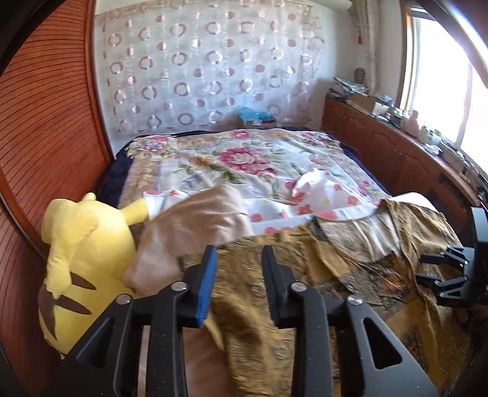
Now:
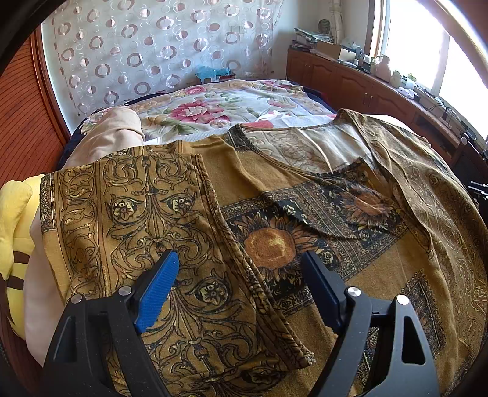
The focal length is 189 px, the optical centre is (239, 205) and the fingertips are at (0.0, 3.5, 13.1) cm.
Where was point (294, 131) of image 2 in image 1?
[351, 224]
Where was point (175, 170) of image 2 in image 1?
[287, 255]
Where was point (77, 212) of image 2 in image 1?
[221, 287]
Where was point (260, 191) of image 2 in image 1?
[334, 275]
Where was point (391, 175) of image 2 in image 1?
[408, 262]
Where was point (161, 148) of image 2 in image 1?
[271, 237]
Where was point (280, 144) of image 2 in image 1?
[343, 236]
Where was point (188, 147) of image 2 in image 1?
[287, 236]
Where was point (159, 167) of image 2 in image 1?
[277, 253]
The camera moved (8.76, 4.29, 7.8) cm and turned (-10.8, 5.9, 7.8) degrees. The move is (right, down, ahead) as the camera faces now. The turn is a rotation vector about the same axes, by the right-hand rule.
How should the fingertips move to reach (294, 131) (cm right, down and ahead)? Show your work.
Same point in image 1: (351, 224)
Lens distortion: too large to triangulate
Estimated depth ~ 20.7 cm
Right of the camera ~ 6.6 cm
Down from the camera ~ -8.8 cm
Offset = (right, down, depth) - fingertips = (6.6, -8.8, 20.7) - (0.0, 3.5, 13.1) = (6.6, -12.3, 7.6) cm
Between the fingers? no
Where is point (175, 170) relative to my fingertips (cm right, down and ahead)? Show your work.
Same point in image 1: (287, 255)
Lens distortion: too large to triangulate
Estimated depth ~ 14.4 cm
Right of the camera ~ -5.2 cm
Down from the camera ~ -2.8 cm
Offset = (right, down, depth) - fingertips = (-5.2, -2.8, 14.4) - (0.0, 3.5, 13.1) = (-5.2, -6.3, 1.3) cm
Between the fingers? no
